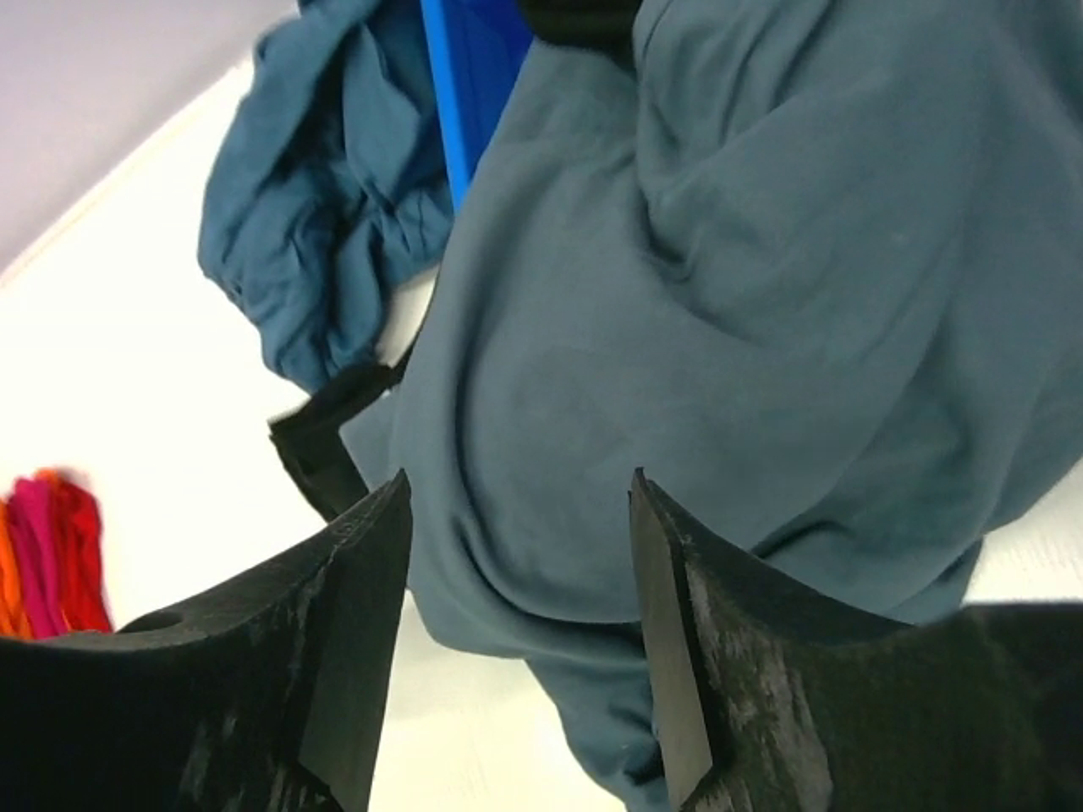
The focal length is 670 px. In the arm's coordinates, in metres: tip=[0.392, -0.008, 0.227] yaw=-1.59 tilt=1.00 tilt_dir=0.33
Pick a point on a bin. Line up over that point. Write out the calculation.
Bin: at (474, 68)
Going straight down, the gripper lands at: (734, 462)
Offset right in the image ≈ -0.098 m
Offset up in the image ≈ 0.189 m
Image right, in the arm's axes = (cos(yaw), sin(yaw)) = (cos(-1.59), sin(-1.59)) = (-0.019, -1.000)
Image up, in the arm's axes = (-sin(yaw), cos(yaw)) = (1.000, -0.019)
Move = offset right · image right + offset up · image up = -0.098 · (-0.019, -1.000) + 0.189 · (1.000, -0.019) = (0.191, 0.094) m
Target = tip + move = (0.392, -0.008) + (0.191, 0.094) = (0.583, 0.086) m
Length of the move = √(0.191² + 0.094²) = 0.213 m
Lined up to begin with (within 0.02 m)? 0.213 ≥ 0.02, so no
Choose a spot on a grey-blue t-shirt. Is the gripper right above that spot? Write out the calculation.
Grey-blue t-shirt: at (762, 254)
Going straight down, the gripper lands at: (734, 462)
Offset right in the image ≈ 0.040 m
Offset up in the image ≈ 0.069 m
Image right, in the arm's axes = (cos(yaw), sin(yaw)) = (cos(-1.59), sin(-1.59)) = (-0.019, -1.000)
Image up, in the arm's axes = (-sin(yaw), cos(yaw)) = (1.000, -0.019)
Move = offset right · image right + offset up · image up = 0.040 · (-0.019, -1.000) + 0.069 · (1.000, -0.019) = (0.068, -0.041) m
Target = tip + move = (0.392, -0.008) + (0.068, -0.041) = (0.460, -0.049) m
Length of the move = √(0.068² + (-0.041)²) = 0.079 m
Lined up (within 0.02 m)? 0.079 ≥ 0.02, so no
